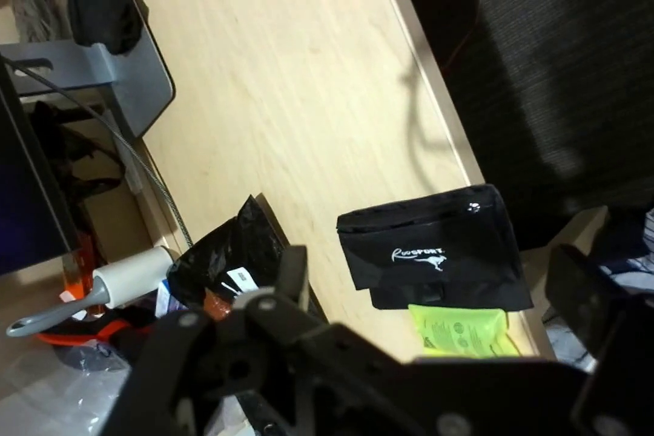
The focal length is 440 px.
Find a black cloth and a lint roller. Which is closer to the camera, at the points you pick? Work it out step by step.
Black cloth: at (432, 226), depth ~ 35.6 cm
Lint roller: at (135, 276), depth ~ 69.1 cm
Comparison: 35.6 < 69.1
Answer: black cloth
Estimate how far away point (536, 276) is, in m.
0.73
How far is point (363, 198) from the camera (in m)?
0.44
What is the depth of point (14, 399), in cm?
71.5
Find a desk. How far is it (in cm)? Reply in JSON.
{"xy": [295, 108], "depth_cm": 46.1}
